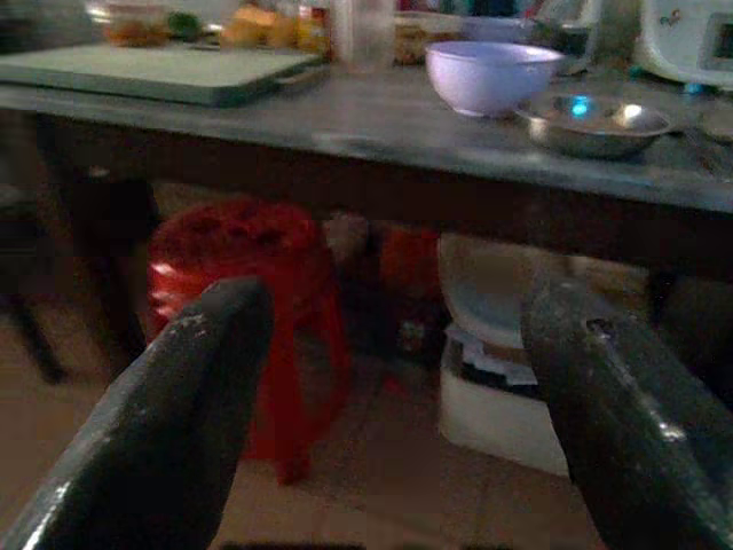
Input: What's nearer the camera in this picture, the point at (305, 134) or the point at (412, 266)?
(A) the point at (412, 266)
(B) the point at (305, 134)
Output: (B) the point at (305, 134)
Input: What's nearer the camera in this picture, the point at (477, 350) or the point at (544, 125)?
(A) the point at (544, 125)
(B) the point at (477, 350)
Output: (A) the point at (544, 125)
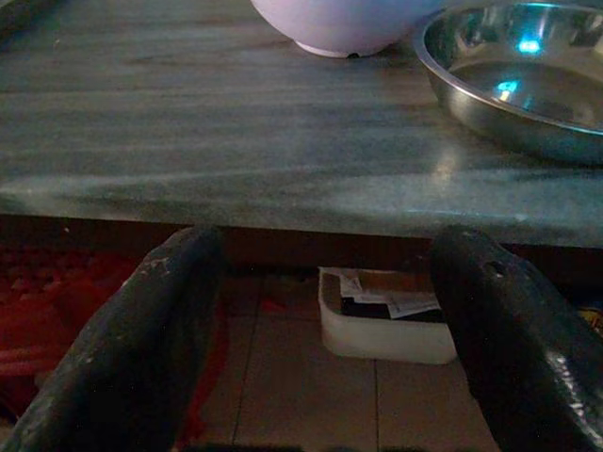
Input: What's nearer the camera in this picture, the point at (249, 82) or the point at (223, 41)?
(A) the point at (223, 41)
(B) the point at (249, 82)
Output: (B) the point at (249, 82)
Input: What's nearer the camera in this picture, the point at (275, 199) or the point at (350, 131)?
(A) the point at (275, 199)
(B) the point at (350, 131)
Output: (A) the point at (275, 199)
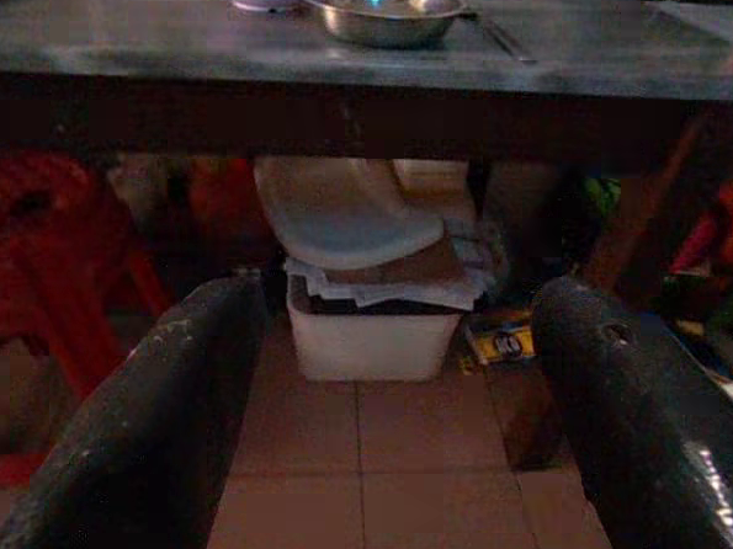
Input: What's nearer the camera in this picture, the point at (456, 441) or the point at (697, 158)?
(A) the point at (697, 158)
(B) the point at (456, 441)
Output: (A) the point at (697, 158)
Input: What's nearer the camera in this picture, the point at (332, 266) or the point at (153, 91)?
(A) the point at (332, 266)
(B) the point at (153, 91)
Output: (B) the point at (153, 91)
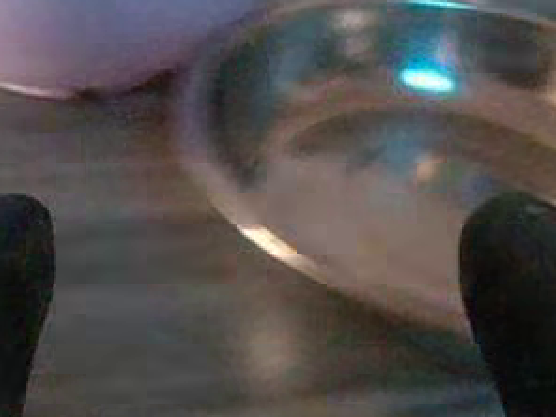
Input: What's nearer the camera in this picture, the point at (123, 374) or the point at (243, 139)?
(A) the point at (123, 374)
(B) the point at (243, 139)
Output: (A) the point at (123, 374)
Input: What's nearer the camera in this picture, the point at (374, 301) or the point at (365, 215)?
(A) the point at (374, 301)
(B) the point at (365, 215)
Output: (A) the point at (374, 301)
